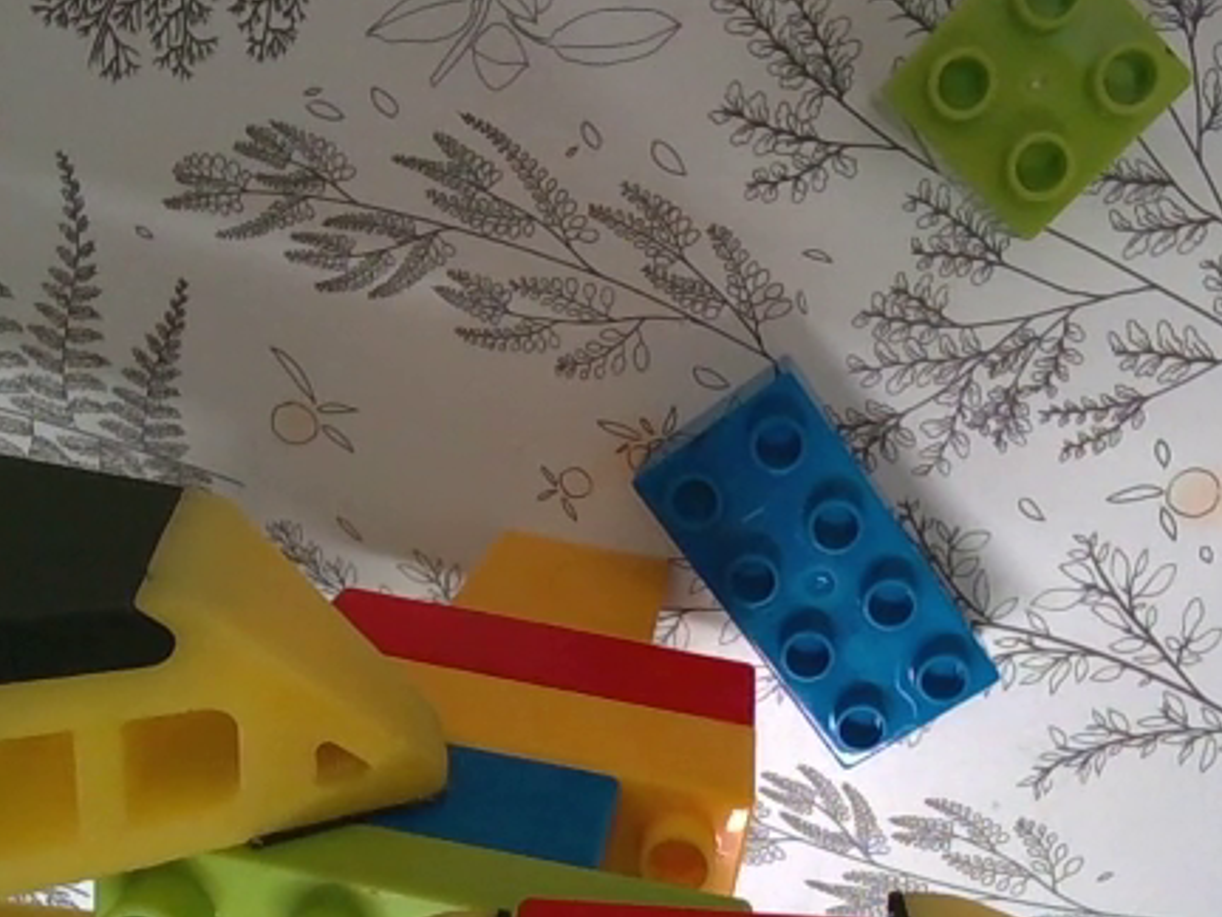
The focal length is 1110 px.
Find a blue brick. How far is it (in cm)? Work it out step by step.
Pixel: (759, 493)
Endpoints: (704, 414), (920, 725)
Size in pixels = sqrt((920 - 704)^2 + (725 - 414)^2) = 379 px
Physical size: about 6.4 cm
Distance = focal length * physical size / size in pixels = 1110 * 6.4 / 379 = 18.7 cm
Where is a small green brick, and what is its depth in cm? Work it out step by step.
Pixel: (1036, 83)
Endpoints: (961, 4), (1115, 158)
Size in pixels = sqrt((1115 - 961)^2 + (158 - 4)^2) = 218 px
Physical size: about 3.1 cm
Distance = focal length * physical size / size in pixels = 1110 * 3.1 / 218 = 15.8 cm
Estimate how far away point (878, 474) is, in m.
0.195
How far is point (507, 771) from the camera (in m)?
0.123
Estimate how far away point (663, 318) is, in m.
0.190
